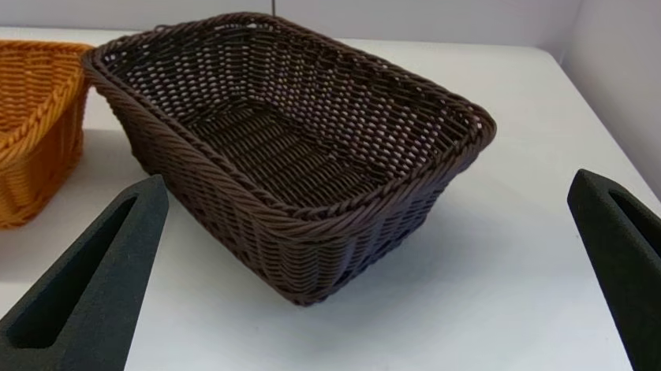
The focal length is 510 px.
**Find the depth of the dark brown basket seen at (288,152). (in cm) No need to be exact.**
45 centimetres.

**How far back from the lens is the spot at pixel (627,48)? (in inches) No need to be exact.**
21 inches.

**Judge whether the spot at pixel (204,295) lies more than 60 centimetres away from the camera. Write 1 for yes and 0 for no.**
0

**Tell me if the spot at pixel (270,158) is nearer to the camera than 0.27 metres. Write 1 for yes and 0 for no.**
0

